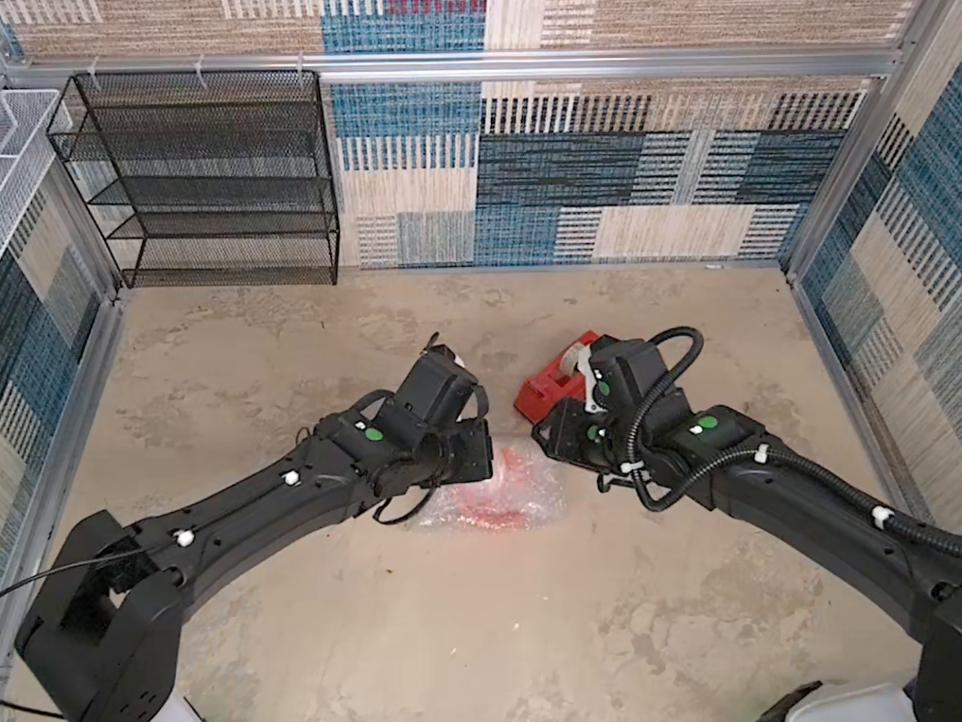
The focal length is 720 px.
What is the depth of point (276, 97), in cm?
101.3
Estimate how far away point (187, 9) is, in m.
0.905
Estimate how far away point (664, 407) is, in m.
0.656
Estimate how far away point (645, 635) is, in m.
0.853
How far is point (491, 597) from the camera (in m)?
0.881
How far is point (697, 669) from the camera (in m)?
0.830
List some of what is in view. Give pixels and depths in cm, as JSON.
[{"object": "black wire mesh shelf", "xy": [200, 179], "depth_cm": 111.8}]
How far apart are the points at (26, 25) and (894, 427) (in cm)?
129.5
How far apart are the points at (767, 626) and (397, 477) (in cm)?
54.6
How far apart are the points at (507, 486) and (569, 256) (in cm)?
50.3
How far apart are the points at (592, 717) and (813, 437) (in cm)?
51.9
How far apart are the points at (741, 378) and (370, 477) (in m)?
0.728
